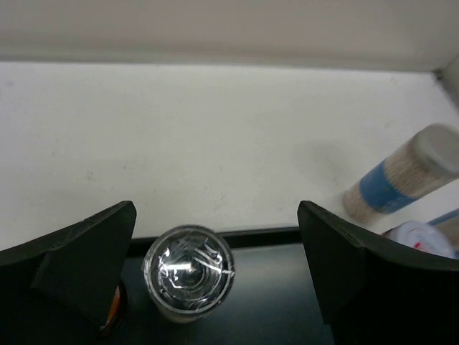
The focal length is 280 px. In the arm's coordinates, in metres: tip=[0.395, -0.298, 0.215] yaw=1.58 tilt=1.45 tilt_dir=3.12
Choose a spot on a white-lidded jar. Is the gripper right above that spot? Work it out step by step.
White-lidded jar: at (413, 233)
Spot straight below the gripper: (200, 245)
Offset right in the image ≈ 0.219 m
Offset up in the image ≈ 0.034 m
Image right, in the arm's axes = (cos(yaw), sin(yaw)) = (cos(1.58), sin(1.58)) = (-0.009, 1.000)
Image up, in the arm's axes = (-sin(yaw), cos(yaw)) = (-1.000, -0.009)
Move = offset right · image right + offset up · image up = 0.219 · (-0.009, 1.000) + 0.034 · (-1.000, -0.009) = (-0.036, 0.219) m
Goal = tip + move = (0.395, -0.298) + (-0.036, 0.219) = (0.359, -0.079) m
Distance to move = √((-0.036)² + 0.219²) = 0.222 m
Lined up (within 0.02 m)? 0.222 ≥ 0.02, so no
